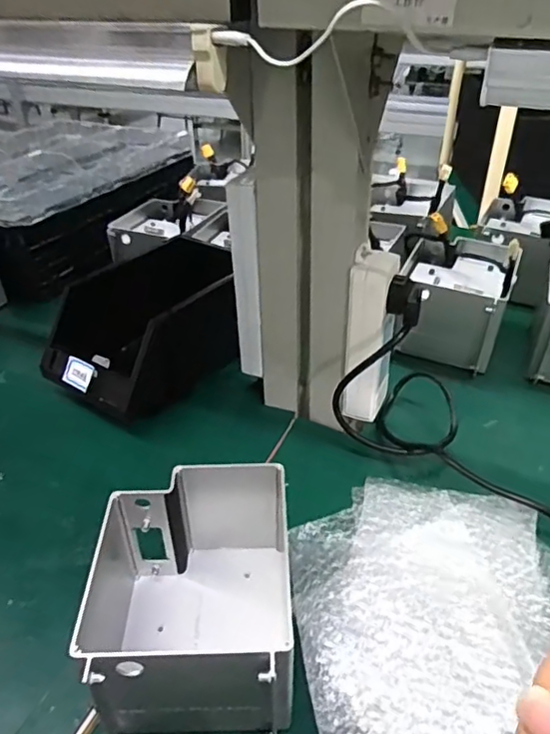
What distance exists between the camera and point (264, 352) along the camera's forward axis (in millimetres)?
609

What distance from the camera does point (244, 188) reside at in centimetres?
50.9

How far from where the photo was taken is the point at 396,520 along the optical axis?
0.496m

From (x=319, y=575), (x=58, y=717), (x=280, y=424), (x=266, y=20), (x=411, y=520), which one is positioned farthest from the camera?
(x=280, y=424)

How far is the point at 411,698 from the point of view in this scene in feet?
1.239

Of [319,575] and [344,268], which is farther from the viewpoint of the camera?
[344,268]

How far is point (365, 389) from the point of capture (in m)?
0.556

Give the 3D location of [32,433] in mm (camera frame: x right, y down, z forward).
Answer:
(-259, 72, 603)

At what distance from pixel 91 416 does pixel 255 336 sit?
0.640 feet

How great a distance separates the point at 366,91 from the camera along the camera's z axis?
1.405 feet

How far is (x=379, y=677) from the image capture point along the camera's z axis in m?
0.391

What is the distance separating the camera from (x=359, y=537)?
0.484 meters

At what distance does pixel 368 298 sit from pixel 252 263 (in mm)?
123

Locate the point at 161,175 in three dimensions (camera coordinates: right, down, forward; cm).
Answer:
(-20.9, -35.3, 104.8)

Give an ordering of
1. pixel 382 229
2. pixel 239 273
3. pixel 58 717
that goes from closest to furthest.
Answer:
pixel 58 717 < pixel 239 273 < pixel 382 229

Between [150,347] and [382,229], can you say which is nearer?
[150,347]

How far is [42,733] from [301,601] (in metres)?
0.199

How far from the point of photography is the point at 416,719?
36.7cm

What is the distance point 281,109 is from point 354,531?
0.363m

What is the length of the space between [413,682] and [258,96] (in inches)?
18.12

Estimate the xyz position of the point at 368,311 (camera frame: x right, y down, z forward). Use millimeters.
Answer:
(85, -50, 511)

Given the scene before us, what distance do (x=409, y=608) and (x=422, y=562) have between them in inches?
1.68

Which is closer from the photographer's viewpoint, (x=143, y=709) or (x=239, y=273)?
(x=143, y=709)
